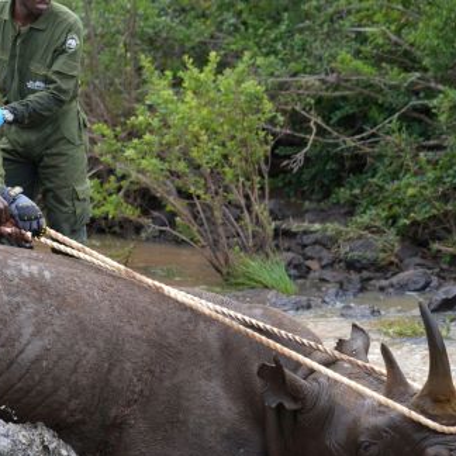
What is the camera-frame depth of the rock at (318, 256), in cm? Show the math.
Opposite edges: (304, 248), (334, 261)
True span across the line of sight: about 38.1 cm
Span in pixels = sqrt((334 - 304)^2 + (261 - 248)^2) = 33 px
Focal length: about 1360 px
Distance from the camera = focal length * true span / span in pixels = 1360 * 38.1 / 33 = 1570.2 cm
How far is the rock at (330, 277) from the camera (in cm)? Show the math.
Opposite edges: (316, 273), (345, 278)
True span across the line of sight: about 32.4 cm
Span in pixels = sqrt((345 - 316)^2 + (278 - 273)^2) = 29 px
Distance from the camera = focal length * true span / span in pixels = 1360 * 32.4 / 29 = 1519.4 cm
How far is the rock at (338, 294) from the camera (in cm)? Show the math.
Opposite edges: (322, 293), (354, 293)
True span across the line of sight: about 33.4 cm
Span in pixels = 354 - 322 = 32 px
Distance from the camera = focal length * true span / span in pixels = 1360 * 33.4 / 32 = 1419.5 cm
